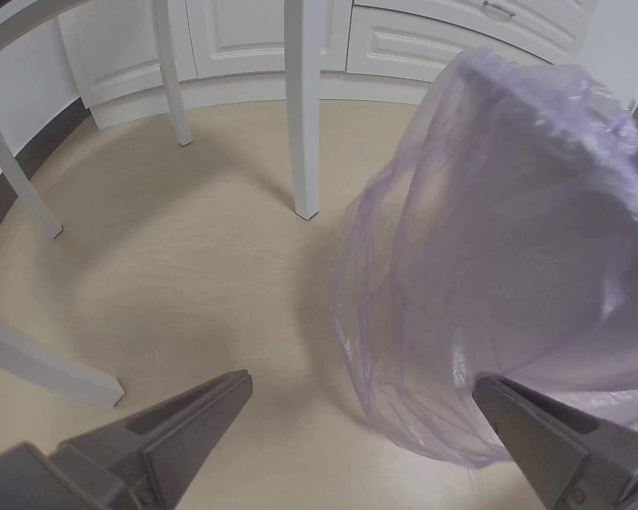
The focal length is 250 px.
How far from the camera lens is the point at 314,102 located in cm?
22.8

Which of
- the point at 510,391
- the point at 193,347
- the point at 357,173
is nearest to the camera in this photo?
the point at 510,391

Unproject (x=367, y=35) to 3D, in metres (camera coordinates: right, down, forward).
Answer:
(0.102, -0.564, 0.489)

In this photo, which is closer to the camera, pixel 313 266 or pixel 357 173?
pixel 313 266

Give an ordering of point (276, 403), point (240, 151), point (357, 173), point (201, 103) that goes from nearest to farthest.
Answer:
point (276, 403)
point (357, 173)
point (240, 151)
point (201, 103)

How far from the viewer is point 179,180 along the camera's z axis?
42.0 cm

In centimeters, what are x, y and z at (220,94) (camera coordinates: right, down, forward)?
(-29.2, -44.7, 60.7)

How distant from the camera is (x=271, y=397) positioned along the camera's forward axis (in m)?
0.216

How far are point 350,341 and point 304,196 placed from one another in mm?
189

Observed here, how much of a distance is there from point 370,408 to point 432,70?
813 mm

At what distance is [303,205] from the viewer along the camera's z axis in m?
0.332

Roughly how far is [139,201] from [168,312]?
0.803 ft

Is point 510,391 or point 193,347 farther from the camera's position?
point 193,347

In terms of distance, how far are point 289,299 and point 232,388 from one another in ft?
0.624

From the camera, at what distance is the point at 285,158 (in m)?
0.449

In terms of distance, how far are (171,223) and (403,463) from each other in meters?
0.424

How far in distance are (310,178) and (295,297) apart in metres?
0.145

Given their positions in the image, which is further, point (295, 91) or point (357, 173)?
point (357, 173)

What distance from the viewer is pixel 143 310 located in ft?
0.889

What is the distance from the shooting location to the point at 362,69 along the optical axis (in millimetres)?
567

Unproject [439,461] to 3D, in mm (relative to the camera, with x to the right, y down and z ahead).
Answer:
(106, 196, 169)

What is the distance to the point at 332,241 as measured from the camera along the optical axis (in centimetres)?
32.9

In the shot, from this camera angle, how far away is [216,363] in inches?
9.31
